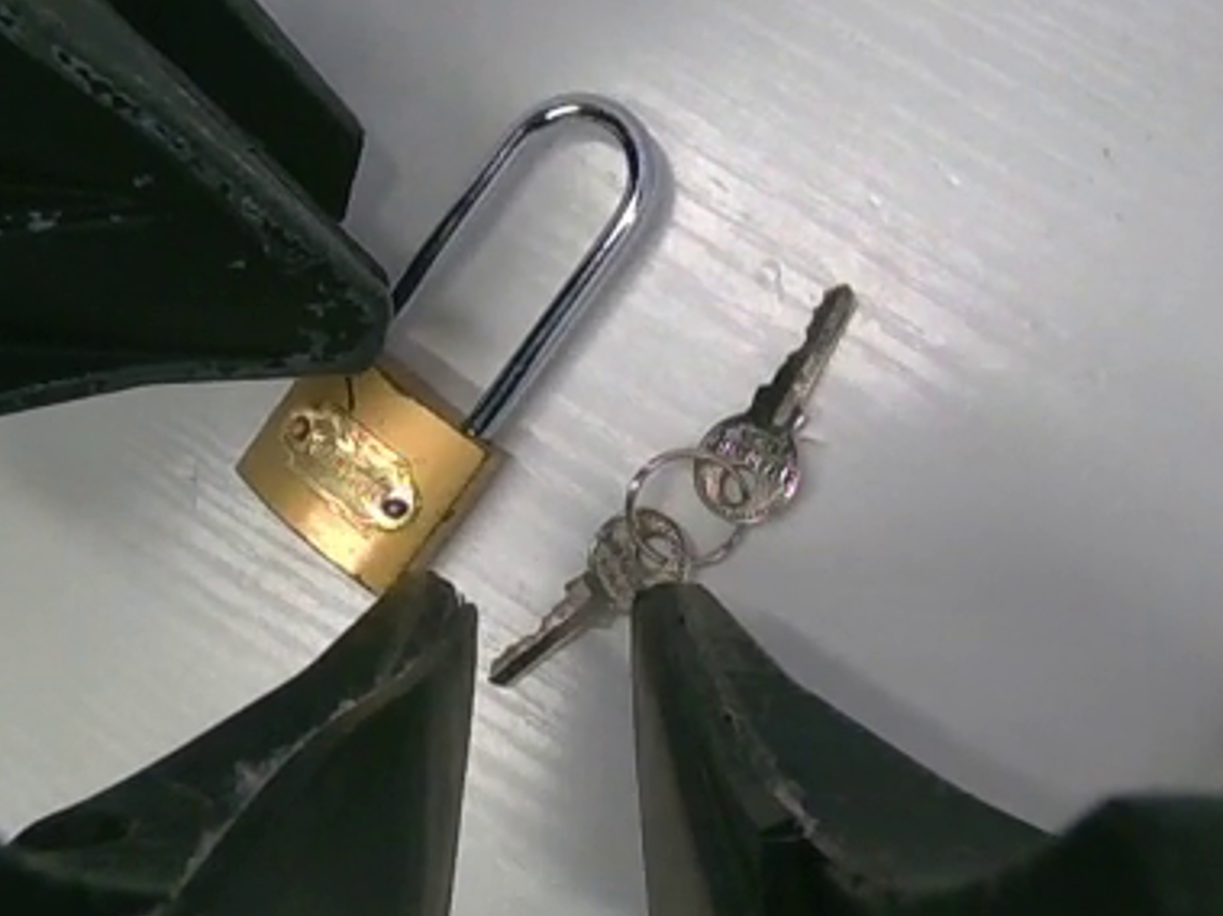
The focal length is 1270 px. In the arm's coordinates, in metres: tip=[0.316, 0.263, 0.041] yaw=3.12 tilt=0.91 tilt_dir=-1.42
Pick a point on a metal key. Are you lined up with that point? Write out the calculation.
Metal key: at (611, 556)
Where the gripper would land, going straight down: (600, 585)
Error right in the image ≈ 0.001 m
Error up in the image ≈ 0.005 m
Image right, in the arm's axes = (cos(yaw), sin(yaw)) = (cos(3.12), sin(3.12)) = (-1.000, 0.022)
Image up, in the arm's axes = (-sin(yaw), cos(yaw)) = (-0.022, -1.000)
Move = error right * image right + error up * image up = 0.001 * (-1.000, 0.022) + 0.005 * (-0.022, -1.000) = (-0.001, -0.005) m
Target = tip + move = (0.316, 0.263) + (-0.001, -0.005) = (0.315, 0.258) m
Length of the move = sqrt((-0.001)^2 + (-0.005)^2) = 0.005 m
Lined up (within 0.02 m)? 0.005 < 0.02, so yes
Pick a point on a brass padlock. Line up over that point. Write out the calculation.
Brass padlock: at (359, 459)
Where the gripper would land, going straight down: (600, 585)
Error right in the image ≈ -0.032 m
Error up in the image ≈ 0.018 m
Image right, in the arm's axes = (cos(yaw), sin(yaw)) = (cos(3.12), sin(3.12)) = (-1.000, 0.022)
Image up, in the arm's axes = (-sin(yaw), cos(yaw)) = (-0.022, -1.000)
Move = error right * image right + error up * image up = -0.032 * (-1.000, 0.022) + 0.018 * (-0.022, -1.000) = (0.032, -0.019) m
Target = tip + move = (0.316, 0.263) + (0.032, -0.019) = (0.348, 0.244) m
Length of the move = sqrt(0.032^2 + (-0.019)^2) = 0.037 m
Already lined up (within 0.02 m)? 0.037 >= 0.02, so no
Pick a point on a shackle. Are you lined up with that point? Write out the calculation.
Shackle: at (637, 208)
Where the gripper would land, going straight down: (600, 585)
Error right in the image ≈ 0.005 m
Error up in the image ≈ 0.053 m
Image right, in the arm's axes = (cos(yaw), sin(yaw)) = (cos(3.12), sin(3.12)) = (-1.000, 0.022)
Image up, in the arm's axes = (-sin(yaw), cos(yaw)) = (-0.022, -1.000)
Move = error right * image right + error up * image up = 0.005 * (-1.000, 0.022) + 0.053 * (-0.022, -1.000) = (-0.006, -0.053) m
Target = tip + move = (0.316, 0.263) + (-0.006, -0.053) = (0.310, 0.210) m
Length of the move = sqrt((-0.006)^2 + (-0.053)^2) = 0.053 m
Lined up (within 0.02 m)? 0.053 >= 0.02, so no
